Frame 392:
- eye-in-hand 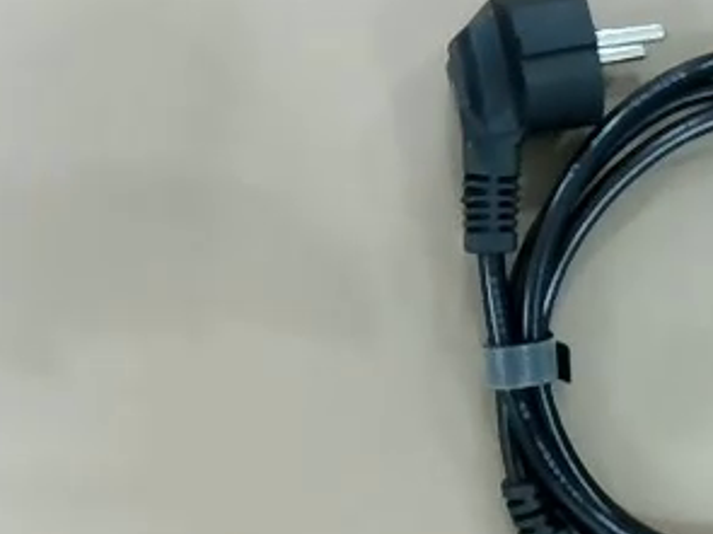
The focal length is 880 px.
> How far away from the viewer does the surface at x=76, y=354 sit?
~23.6 centimetres
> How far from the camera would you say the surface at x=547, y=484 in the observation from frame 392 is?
~21.6 centimetres
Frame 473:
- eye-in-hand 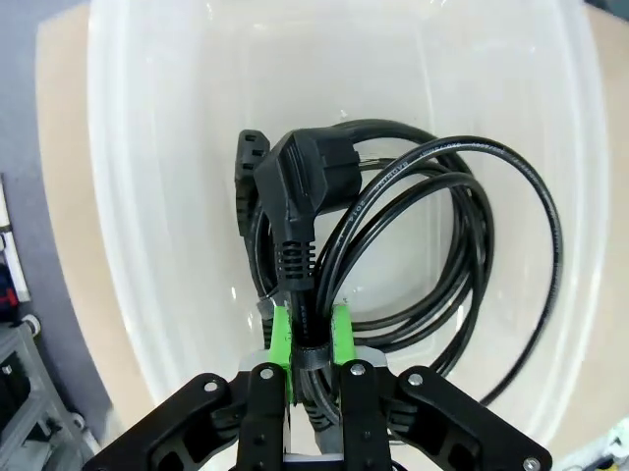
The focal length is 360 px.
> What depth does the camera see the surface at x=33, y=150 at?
~95.7 centimetres
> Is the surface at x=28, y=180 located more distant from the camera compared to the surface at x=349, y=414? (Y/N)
Y
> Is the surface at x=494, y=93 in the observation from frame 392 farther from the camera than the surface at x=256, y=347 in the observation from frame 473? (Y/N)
N
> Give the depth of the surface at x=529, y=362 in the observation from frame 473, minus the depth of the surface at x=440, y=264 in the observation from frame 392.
6.8 centimetres
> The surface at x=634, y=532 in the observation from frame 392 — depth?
~21.7 centimetres
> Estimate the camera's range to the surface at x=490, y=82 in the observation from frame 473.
~20.5 centimetres
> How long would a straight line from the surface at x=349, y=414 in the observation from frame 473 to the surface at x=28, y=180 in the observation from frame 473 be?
~139.2 centimetres
